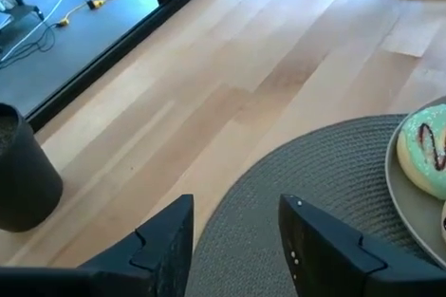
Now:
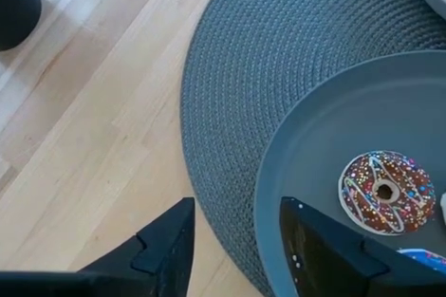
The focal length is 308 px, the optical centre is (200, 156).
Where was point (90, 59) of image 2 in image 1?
hidden
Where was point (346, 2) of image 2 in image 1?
hidden
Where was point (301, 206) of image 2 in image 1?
on the gripper
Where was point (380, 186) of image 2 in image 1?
out of view
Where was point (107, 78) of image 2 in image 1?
hidden
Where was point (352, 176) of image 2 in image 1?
out of view
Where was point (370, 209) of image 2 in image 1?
out of view
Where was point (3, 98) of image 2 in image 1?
hidden
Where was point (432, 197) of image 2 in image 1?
out of view
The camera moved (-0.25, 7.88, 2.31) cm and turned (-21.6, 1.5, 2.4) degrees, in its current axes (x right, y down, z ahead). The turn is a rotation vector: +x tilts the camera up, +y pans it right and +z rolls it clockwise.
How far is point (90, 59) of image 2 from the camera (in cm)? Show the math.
In image 1: hidden, so can't triangulate
Depth by eye ≈ 27.4 cm
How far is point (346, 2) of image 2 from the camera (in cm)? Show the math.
In image 1: hidden, so can't triangulate
Depth by eye ≈ 22.8 cm
